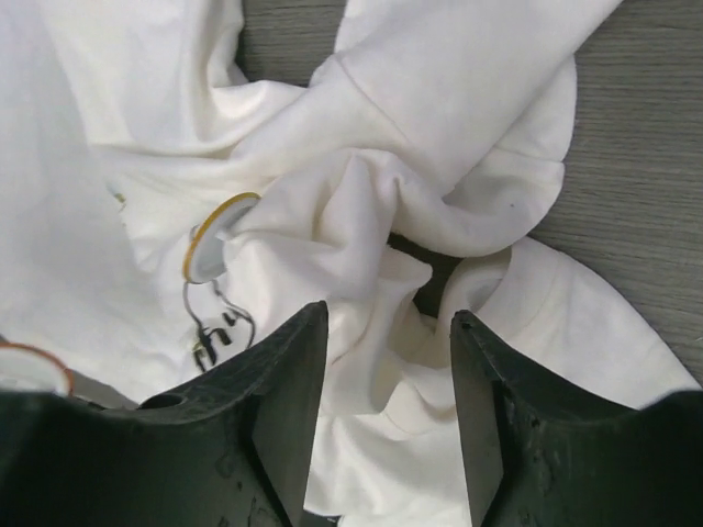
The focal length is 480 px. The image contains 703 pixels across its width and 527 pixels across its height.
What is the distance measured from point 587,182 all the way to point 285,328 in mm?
143

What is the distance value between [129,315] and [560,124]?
282mm

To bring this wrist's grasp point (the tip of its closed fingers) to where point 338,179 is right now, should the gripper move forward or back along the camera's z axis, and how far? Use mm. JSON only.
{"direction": "forward", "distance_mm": 52}

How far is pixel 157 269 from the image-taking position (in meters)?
0.27

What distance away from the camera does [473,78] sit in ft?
0.61

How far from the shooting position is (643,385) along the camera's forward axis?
192mm

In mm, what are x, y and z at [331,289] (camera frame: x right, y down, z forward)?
(-7, 10, 179)

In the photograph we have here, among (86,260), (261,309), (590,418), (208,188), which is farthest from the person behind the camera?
(86,260)

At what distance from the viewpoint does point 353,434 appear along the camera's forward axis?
231mm

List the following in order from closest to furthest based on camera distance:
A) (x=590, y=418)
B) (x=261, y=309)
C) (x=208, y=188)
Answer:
(x=590, y=418) → (x=261, y=309) → (x=208, y=188)

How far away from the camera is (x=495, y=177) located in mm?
207

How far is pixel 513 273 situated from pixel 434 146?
0.212ft

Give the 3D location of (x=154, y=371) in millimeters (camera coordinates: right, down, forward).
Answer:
(-128, 71, 322)

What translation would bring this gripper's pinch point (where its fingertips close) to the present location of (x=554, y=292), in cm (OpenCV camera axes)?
(7.7, -0.5, 5.1)

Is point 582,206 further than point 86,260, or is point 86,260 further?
point 86,260

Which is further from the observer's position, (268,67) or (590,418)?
(268,67)

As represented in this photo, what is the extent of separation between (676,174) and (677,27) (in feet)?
0.18

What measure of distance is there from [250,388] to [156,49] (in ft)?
0.77

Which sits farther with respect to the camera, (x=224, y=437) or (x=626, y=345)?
(x=626, y=345)

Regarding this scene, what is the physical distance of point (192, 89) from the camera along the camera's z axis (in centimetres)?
23.4

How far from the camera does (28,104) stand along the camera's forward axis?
1.070 ft

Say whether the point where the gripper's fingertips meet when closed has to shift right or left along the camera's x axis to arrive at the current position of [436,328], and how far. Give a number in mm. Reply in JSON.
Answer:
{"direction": "right", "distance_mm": 30}

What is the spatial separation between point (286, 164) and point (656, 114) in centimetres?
15.5

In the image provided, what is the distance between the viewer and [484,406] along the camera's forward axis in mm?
87

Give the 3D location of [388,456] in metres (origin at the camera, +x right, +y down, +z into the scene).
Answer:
(0.019, 0.096, 0.235)

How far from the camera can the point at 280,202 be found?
19.7 centimetres

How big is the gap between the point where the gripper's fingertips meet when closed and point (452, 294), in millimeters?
65
